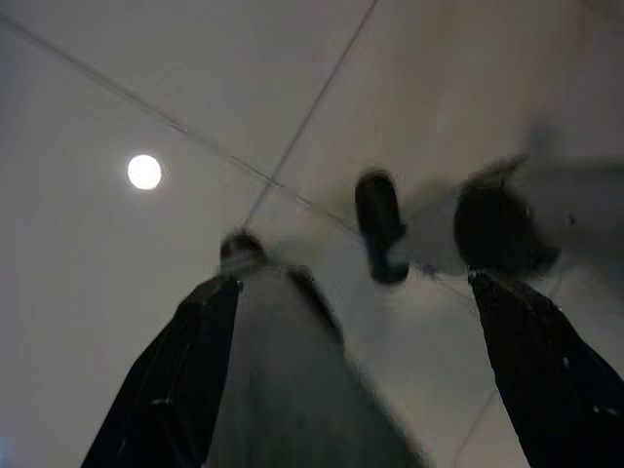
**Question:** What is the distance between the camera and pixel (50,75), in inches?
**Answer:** 22.1 inches.

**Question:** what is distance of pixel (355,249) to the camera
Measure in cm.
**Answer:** 67.0 centimeters.

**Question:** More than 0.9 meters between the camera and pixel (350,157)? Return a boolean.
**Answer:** False

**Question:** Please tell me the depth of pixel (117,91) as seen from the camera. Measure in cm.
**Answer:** 57.9 centimeters.

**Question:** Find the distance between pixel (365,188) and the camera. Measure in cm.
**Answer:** 62.7 centimeters.

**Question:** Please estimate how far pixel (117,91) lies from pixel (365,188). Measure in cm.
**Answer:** 39.8 centimeters.

